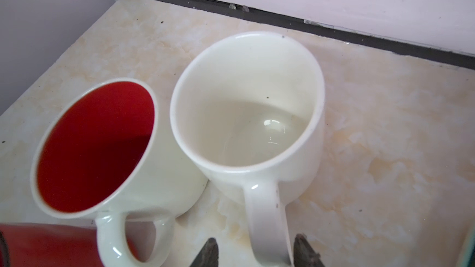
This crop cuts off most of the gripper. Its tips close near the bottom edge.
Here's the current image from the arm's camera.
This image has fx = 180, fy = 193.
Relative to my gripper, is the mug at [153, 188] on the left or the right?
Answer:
left
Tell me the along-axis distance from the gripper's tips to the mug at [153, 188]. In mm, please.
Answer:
approx. 24 mm
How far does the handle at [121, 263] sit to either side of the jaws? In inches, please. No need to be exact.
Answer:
left by 3 in
